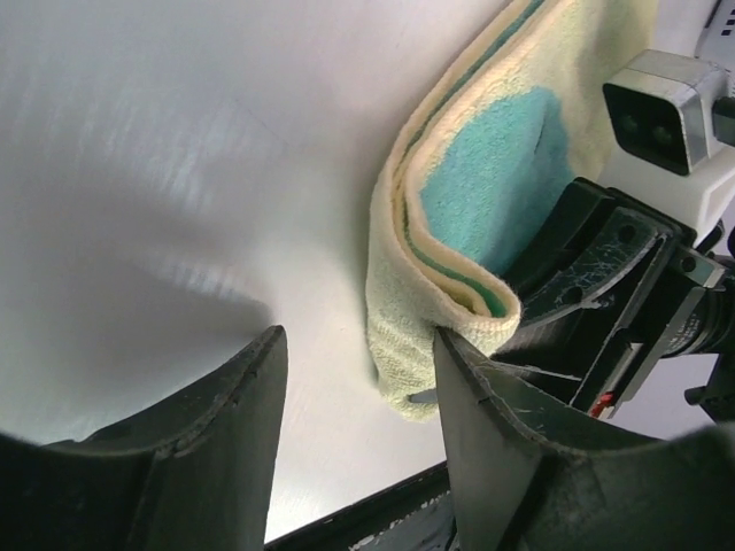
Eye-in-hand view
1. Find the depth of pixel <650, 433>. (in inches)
Estimated at 29.3 inches.
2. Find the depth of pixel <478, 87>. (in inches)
Estimated at 6.7 inches.
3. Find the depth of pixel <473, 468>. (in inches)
Estimated at 3.7 inches.
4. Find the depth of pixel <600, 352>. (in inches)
Estimated at 8.6 inches.
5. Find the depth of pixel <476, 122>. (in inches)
Estimated at 7.0 inches.
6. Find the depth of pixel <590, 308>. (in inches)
Estimated at 8.3 inches.
